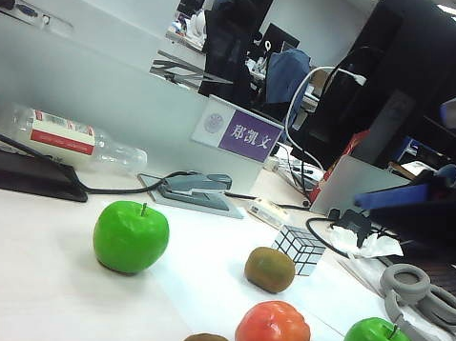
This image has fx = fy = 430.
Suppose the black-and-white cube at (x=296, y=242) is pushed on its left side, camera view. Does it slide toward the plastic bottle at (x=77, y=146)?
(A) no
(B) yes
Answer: (A)
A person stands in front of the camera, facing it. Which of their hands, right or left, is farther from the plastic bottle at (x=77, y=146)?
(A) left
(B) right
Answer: (A)
